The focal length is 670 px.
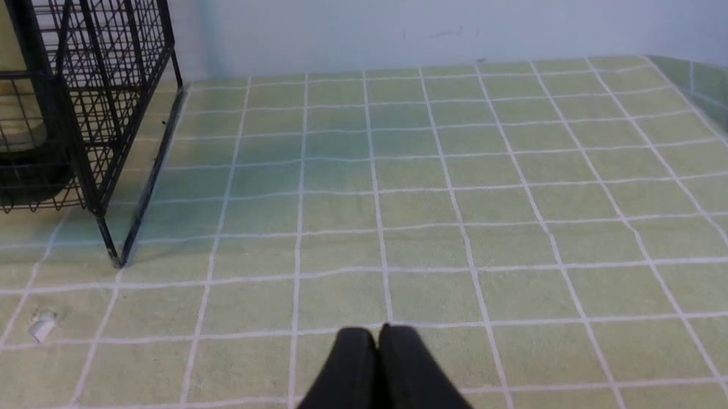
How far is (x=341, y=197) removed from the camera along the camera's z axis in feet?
1.40

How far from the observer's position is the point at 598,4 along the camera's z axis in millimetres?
568

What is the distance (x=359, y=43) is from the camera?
57.3 centimetres

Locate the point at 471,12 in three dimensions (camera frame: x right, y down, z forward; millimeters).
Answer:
(90, -162, 564)

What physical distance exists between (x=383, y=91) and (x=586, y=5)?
187 millimetres

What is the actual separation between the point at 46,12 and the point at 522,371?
0.45m

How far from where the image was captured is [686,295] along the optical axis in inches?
13.55

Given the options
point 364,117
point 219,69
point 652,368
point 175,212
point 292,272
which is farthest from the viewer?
point 219,69

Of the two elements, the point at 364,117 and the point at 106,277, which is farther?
the point at 364,117

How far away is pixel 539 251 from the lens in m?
0.38

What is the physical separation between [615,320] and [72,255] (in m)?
0.30

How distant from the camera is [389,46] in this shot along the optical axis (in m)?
0.58

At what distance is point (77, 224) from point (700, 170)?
395 millimetres

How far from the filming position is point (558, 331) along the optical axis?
1.070ft

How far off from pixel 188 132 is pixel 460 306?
26.4 centimetres

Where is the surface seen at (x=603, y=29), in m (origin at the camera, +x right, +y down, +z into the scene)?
(0.206, -0.150, 0.581)

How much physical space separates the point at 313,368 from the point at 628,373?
0.14 metres

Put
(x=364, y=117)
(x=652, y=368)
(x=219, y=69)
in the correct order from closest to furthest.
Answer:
(x=652, y=368) → (x=364, y=117) → (x=219, y=69)

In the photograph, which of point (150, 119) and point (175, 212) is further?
point (150, 119)

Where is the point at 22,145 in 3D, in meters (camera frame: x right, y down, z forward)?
(-0.189, -0.033, 0.371)

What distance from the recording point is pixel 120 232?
39.8 cm

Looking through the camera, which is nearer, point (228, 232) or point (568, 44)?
point (228, 232)

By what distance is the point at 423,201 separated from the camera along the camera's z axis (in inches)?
16.47
